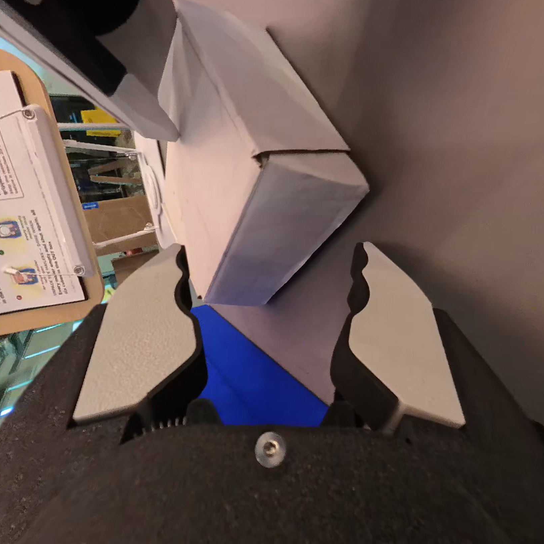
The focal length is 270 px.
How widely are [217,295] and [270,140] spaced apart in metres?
0.107

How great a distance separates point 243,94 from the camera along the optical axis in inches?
4.41

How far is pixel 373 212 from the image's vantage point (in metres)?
0.130

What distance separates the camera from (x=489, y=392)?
64mm

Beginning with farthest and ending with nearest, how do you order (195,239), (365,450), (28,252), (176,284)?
(28,252)
(195,239)
(176,284)
(365,450)

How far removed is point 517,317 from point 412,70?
3.85 inches

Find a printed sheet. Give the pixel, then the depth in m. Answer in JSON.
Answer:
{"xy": [5, 200], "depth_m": 0.334}

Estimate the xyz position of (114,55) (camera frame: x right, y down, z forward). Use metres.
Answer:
(-0.070, -0.096, 0.115)

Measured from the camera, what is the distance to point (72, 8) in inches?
3.89

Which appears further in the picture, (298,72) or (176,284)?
(298,72)

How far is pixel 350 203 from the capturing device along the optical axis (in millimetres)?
126

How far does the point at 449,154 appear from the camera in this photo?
9.7 centimetres

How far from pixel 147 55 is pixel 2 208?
351 mm

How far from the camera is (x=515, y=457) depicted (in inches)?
2.12

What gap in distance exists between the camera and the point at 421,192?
0.356ft

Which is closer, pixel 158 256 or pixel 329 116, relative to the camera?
pixel 158 256

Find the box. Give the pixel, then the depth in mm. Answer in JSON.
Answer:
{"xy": [283, 227], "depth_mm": 134}

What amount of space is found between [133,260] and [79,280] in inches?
117.82

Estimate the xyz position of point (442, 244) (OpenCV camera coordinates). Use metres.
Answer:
(0.069, -0.012, 0.108)
